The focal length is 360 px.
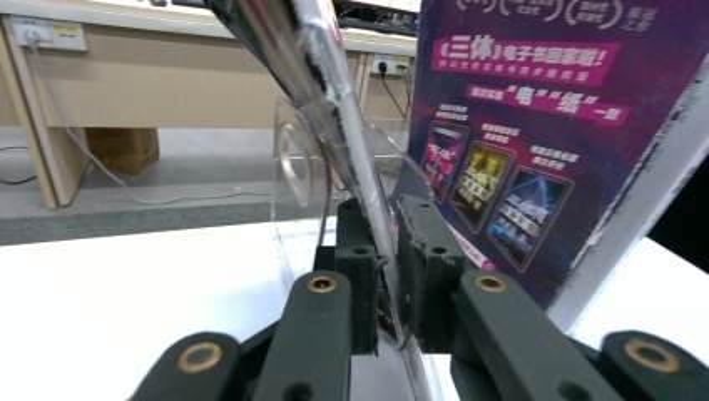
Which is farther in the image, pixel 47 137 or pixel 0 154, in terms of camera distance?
pixel 0 154

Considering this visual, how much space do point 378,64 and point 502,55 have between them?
1392 millimetres

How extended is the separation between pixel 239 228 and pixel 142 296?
117 millimetres

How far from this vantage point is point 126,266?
12.19 inches

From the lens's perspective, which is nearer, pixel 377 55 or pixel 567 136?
pixel 567 136

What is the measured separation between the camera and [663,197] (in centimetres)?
24.7

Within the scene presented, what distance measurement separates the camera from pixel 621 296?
37.5cm

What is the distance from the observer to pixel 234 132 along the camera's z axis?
228.6 cm

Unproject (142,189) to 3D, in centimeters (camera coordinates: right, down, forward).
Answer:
(-91.8, -4.8, 156.9)

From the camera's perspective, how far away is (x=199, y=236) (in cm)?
35.9

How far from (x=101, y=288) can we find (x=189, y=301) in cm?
7.1

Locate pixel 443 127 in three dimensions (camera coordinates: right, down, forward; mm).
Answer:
(78, -63, 314)

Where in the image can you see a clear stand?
(293, 167)

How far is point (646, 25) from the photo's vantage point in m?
0.19

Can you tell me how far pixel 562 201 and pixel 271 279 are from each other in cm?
23.6

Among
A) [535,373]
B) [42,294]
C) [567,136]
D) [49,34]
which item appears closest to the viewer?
[535,373]

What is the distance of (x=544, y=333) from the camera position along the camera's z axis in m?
0.06

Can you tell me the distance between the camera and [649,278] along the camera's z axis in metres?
0.41
